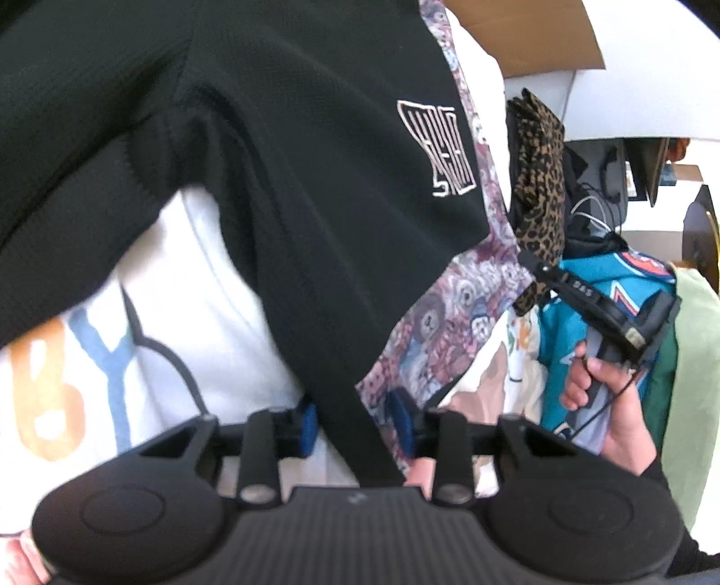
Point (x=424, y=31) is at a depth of 9 inches.
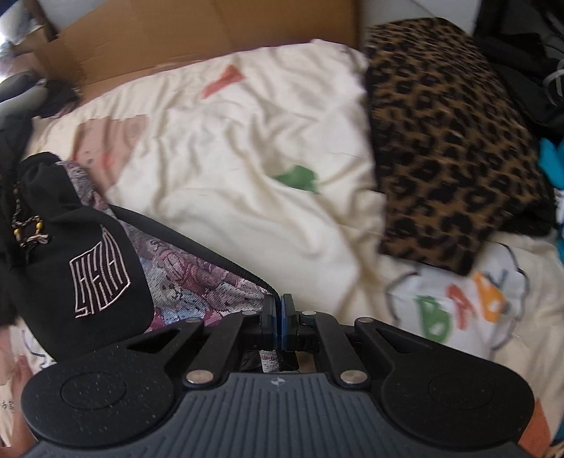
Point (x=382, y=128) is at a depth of 9 inches.
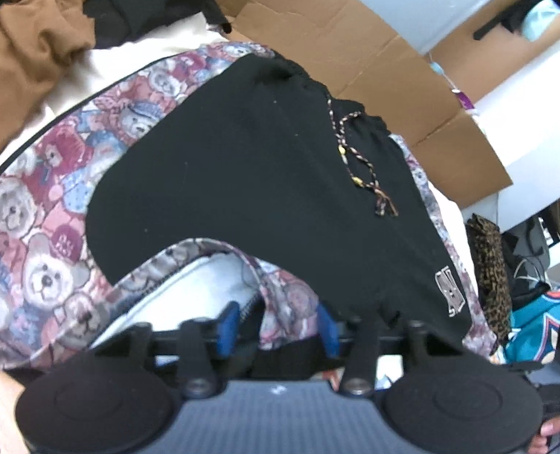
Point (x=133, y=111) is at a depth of 7 inches.
